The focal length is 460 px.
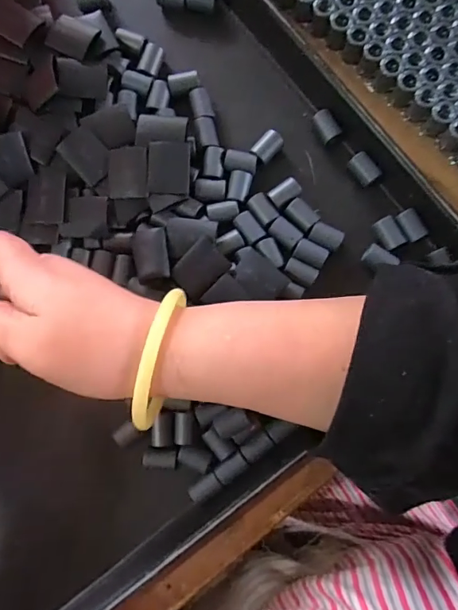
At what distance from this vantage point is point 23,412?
309 mm

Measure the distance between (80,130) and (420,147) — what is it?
21.9 centimetres

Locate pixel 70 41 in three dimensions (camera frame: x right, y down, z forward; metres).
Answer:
(-0.102, -0.170, 0.297)

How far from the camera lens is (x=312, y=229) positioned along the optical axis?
0.287m

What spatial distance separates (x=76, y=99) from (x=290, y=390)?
22.9 cm

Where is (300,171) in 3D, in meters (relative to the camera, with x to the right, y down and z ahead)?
(0.047, -0.087, 0.301)

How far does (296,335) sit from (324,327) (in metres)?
0.013

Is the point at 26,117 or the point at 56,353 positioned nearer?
the point at 56,353

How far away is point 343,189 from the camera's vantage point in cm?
30.3

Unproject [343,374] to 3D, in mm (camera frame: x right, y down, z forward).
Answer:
(50, 31, 202)

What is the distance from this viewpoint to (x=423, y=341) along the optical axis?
7.83 inches

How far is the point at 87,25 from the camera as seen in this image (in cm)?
30.2

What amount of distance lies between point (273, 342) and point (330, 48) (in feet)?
0.717

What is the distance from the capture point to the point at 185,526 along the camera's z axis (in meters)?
0.278

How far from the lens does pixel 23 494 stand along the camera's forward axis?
11.96 inches

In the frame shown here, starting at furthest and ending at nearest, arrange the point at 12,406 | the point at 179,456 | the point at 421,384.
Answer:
the point at 12,406 → the point at 179,456 → the point at 421,384

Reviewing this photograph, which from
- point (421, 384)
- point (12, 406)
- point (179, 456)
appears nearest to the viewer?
point (421, 384)

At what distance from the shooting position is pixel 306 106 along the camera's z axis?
30.4 centimetres

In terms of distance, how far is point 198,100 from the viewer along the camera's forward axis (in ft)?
0.984

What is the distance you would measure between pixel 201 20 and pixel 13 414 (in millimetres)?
298

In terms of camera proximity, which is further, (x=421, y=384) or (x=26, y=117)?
(x=26, y=117)

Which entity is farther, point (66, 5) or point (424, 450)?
point (66, 5)

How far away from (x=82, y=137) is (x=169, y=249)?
91 millimetres
